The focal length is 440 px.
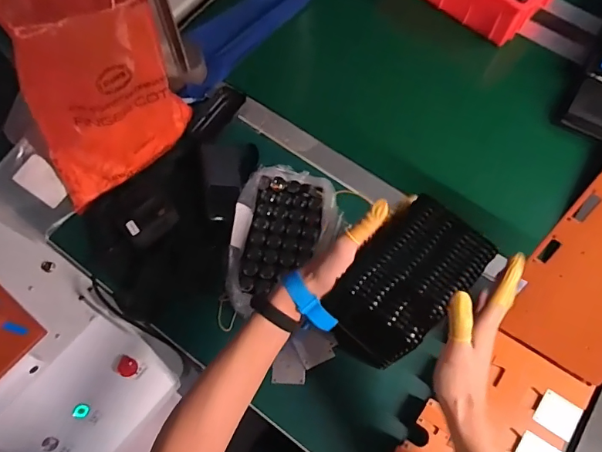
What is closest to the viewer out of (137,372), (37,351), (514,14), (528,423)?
(528,423)

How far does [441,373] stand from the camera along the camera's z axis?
0.397 metres

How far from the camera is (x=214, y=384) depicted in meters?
0.433

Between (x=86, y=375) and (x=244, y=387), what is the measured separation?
0.309m

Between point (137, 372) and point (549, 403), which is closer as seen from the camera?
point (549, 403)

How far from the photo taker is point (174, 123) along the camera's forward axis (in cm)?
69.1

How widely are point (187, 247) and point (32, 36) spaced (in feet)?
0.966

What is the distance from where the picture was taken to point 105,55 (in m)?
0.538

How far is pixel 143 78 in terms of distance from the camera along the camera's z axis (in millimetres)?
587

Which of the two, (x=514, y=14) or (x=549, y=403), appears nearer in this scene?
(x=549, y=403)

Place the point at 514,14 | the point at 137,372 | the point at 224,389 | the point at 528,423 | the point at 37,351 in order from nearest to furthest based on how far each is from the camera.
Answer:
1. the point at 224,389
2. the point at 528,423
3. the point at 37,351
4. the point at 137,372
5. the point at 514,14

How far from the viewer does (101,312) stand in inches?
24.49

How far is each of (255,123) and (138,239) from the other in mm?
274

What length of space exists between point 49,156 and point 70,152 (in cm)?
3.3

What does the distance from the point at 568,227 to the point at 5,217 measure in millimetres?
754

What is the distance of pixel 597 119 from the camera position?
0.719m

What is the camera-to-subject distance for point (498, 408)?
1.738 ft

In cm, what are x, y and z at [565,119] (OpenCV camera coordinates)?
(42.7, -16.6, 74.5)

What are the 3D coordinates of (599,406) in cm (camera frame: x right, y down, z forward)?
(37.8, 23.2, 54.1)

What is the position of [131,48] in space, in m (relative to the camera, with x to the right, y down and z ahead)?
(-0.203, -0.207, 0.555)

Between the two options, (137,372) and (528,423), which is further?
(137,372)

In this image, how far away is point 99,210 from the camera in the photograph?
0.659 meters

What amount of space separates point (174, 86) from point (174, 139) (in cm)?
10.8
